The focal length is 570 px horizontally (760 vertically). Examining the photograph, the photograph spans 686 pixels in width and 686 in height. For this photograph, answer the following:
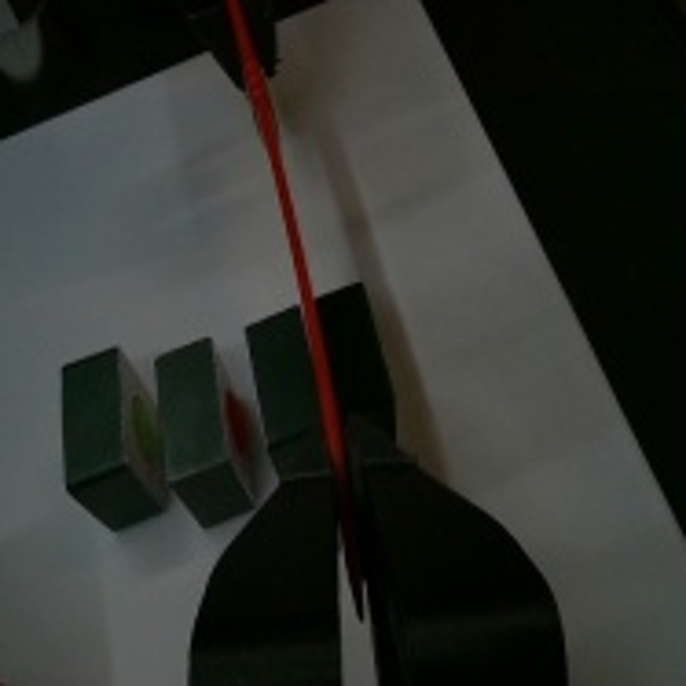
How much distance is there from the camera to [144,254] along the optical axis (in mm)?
260

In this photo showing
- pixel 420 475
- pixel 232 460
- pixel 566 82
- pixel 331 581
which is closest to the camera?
pixel 331 581

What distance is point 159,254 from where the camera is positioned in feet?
0.849

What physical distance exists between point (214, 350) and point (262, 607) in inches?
4.82

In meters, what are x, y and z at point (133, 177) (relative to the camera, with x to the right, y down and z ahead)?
(-0.104, -0.061, 0.281)

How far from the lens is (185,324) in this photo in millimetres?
241

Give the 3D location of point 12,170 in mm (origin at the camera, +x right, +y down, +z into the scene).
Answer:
(-174, -68, 295)

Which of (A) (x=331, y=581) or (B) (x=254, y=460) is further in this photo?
(B) (x=254, y=460)

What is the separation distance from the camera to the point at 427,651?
72 millimetres

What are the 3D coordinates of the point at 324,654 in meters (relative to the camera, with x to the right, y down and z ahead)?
(-0.002, 0.030, 0.072)

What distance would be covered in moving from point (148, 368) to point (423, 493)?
16.6 cm

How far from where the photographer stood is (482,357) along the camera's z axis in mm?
217

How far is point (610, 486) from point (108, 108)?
27.9 centimetres

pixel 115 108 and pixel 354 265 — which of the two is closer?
pixel 354 265

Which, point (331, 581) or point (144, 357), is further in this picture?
point (144, 357)

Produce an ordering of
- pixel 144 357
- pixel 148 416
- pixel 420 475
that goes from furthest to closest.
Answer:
pixel 144 357 → pixel 148 416 → pixel 420 475

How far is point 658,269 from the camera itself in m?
0.226

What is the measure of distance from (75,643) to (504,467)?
157mm

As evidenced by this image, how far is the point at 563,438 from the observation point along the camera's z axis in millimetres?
201

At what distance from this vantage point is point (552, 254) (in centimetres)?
23.4

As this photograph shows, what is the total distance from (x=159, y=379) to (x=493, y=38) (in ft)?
0.701

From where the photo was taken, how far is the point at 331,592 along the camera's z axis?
8.0 cm

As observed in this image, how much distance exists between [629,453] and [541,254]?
0.070 m
